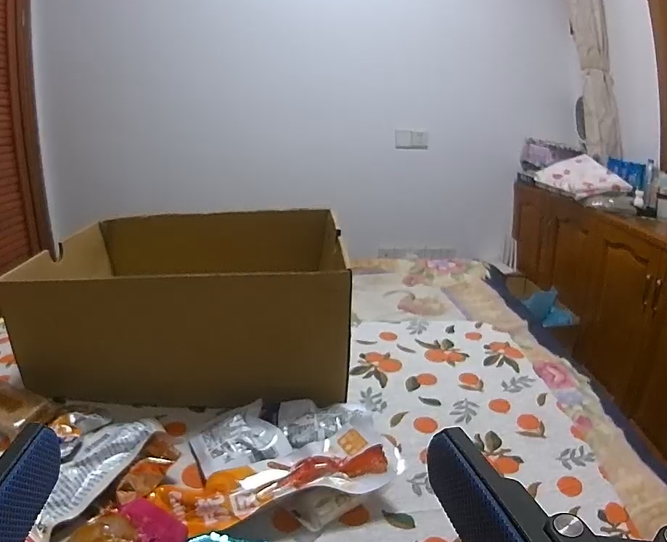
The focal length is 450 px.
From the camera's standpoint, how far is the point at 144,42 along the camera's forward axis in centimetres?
189.1

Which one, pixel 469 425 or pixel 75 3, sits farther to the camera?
pixel 75 3

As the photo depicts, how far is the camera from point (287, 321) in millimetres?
330

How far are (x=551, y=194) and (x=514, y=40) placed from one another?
866 millimetres

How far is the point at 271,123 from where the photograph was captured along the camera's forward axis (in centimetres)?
208.5

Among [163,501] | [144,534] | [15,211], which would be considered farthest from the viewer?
[15,211]

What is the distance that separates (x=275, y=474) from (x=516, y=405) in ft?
0.729

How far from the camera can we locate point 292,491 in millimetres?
250

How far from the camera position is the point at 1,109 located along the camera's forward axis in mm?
983

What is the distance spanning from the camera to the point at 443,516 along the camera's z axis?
25.1cm

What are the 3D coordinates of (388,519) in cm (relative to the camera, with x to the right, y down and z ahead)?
(4.1, 15.3, 25.0)

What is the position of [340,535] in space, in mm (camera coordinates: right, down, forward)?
(11, 158, 237)

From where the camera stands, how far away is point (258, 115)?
206.9cm

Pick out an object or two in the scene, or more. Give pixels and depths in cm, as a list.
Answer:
- open cardboard box (183, 319): 32.3 cm
- floral bedspread (438, 283): 143.0 cm
- orange-red packet (292, 482): 25.6 cm

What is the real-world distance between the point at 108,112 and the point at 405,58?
1.521 metres

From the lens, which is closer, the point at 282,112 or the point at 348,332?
the point at 348,332

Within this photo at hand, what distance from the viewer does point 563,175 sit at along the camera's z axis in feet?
5.812

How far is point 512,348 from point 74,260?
0.496m
